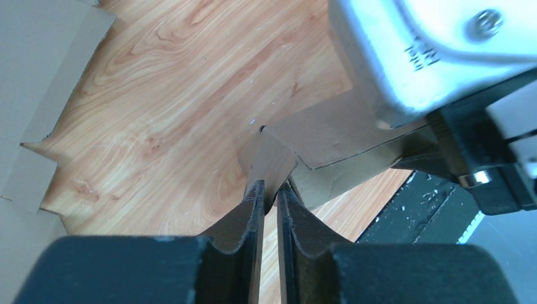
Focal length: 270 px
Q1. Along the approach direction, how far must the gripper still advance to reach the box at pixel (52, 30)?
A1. 22.9cm.

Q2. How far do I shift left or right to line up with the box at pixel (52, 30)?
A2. Left 25.6cm.

